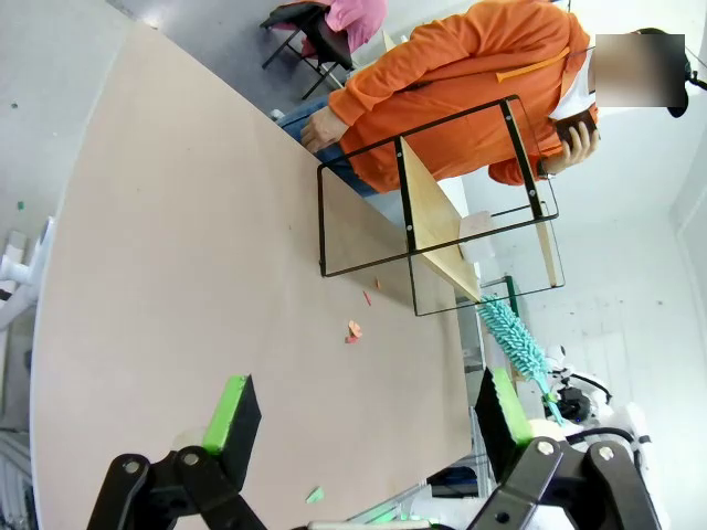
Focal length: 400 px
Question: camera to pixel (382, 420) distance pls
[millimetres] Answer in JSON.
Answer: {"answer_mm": 685}

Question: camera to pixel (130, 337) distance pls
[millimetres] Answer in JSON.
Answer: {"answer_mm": 307}

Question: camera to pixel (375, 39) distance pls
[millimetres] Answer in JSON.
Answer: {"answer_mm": 2395}

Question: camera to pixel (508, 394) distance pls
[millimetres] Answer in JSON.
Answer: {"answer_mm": 122}

